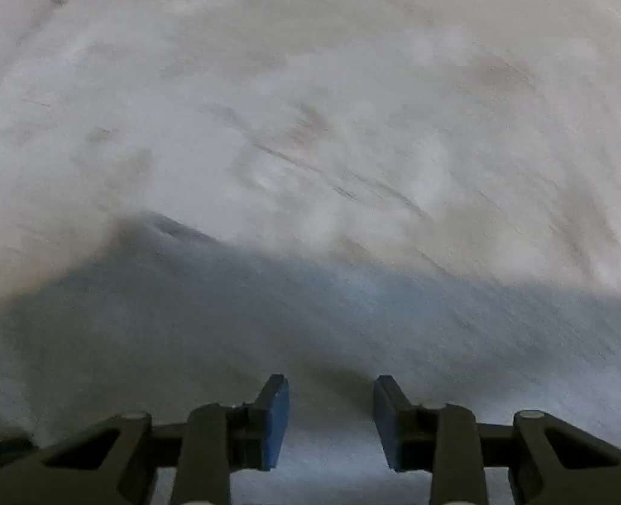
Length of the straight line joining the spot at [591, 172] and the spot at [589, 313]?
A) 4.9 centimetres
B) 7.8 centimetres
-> B)
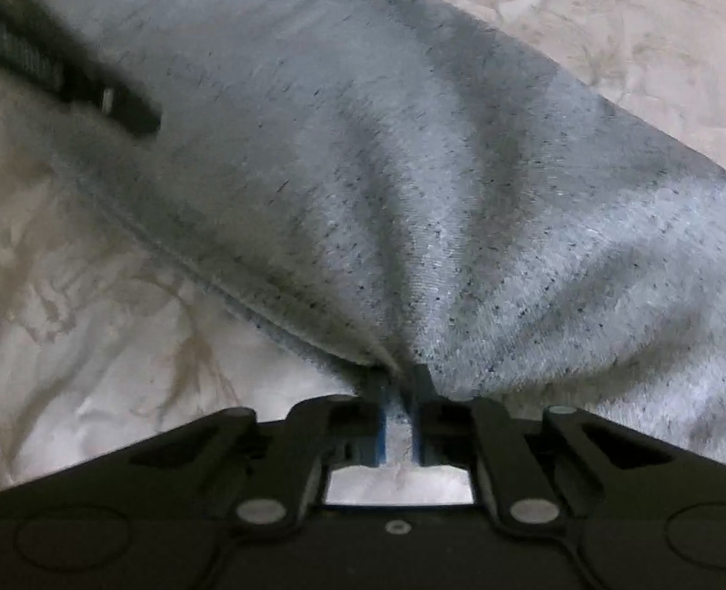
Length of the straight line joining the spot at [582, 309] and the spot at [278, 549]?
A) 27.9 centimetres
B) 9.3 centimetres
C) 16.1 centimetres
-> C)
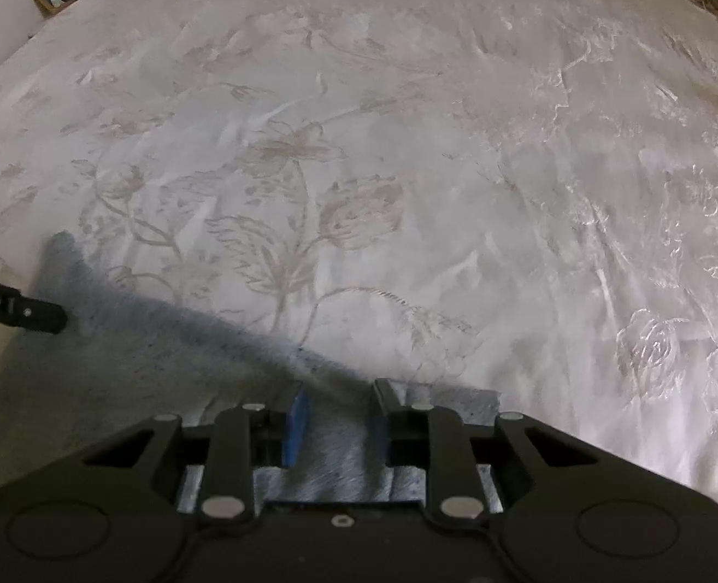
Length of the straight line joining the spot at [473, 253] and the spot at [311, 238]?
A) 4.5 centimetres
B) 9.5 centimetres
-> B)
